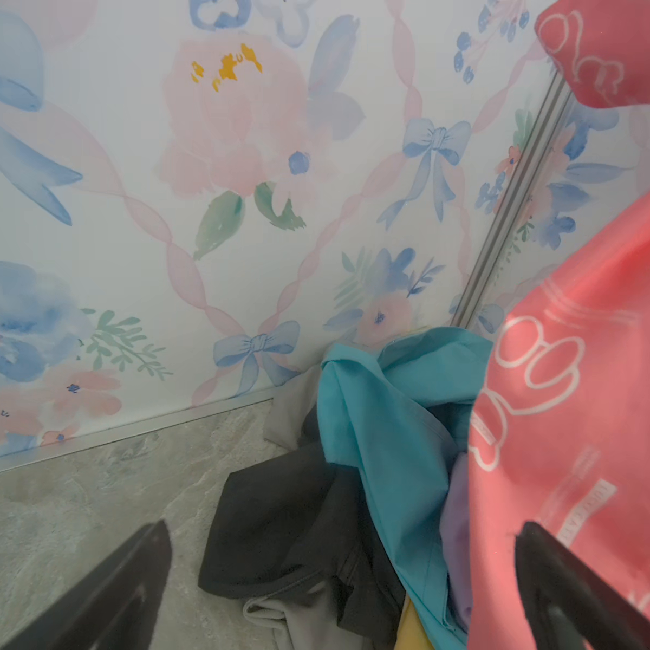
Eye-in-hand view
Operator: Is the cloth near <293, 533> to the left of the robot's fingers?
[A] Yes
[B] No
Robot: [A]
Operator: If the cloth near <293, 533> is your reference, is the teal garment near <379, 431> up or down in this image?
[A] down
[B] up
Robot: [B]
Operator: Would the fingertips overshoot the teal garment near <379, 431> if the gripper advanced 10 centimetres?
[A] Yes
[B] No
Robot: [B]
